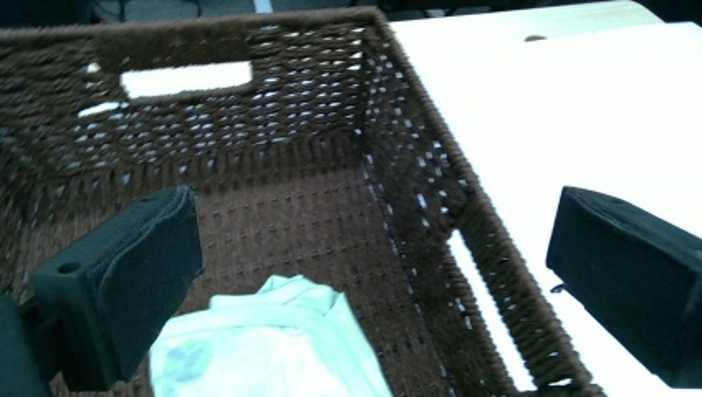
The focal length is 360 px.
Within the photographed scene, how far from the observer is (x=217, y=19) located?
0.212 m

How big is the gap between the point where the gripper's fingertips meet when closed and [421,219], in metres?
0.117

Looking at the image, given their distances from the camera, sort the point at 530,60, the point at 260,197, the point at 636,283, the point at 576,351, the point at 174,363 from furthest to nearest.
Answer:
the point at 530,60
the point at 260,197
the point at 174,363
the point at 576,351
the point at 636,283

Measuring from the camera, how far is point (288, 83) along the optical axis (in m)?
0.262

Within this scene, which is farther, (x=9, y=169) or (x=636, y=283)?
(x=9, y=169)

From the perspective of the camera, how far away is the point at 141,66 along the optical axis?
0.714 ft

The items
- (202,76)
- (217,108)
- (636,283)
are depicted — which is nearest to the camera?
(636,283)

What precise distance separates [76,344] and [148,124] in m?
0.232

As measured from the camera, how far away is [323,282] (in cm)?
25.1

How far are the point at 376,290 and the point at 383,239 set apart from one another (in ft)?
0.133

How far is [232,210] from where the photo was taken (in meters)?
0.273

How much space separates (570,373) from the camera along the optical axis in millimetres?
130

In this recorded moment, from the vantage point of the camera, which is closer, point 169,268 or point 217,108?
point 169,268

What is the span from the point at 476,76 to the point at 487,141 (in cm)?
9.1

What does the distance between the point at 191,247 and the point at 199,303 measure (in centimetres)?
17.2

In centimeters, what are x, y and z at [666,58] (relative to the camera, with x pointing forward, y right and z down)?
(46.0, 40.6, -18.1)

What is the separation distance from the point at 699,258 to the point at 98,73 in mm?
275

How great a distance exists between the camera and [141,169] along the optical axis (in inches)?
11.02

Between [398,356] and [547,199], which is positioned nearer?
[398,356]

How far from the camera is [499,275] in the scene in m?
0.159

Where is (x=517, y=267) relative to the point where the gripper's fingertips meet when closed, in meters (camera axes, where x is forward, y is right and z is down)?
(0.035, 0.058, 0.026)

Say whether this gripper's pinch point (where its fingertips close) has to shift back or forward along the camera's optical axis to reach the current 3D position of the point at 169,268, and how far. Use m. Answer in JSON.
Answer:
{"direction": "back", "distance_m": 0.035}

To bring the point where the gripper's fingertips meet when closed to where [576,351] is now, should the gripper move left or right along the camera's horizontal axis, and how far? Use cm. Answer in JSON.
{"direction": "right", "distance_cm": 7.3}

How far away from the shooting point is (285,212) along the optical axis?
0.277 m

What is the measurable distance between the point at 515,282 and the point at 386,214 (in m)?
0.138

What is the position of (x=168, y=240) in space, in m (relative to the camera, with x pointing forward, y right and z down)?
(0.076, -0.039, 0.009)

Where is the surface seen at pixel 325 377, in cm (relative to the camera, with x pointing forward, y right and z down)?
(19.5, -1.4, 9.8)
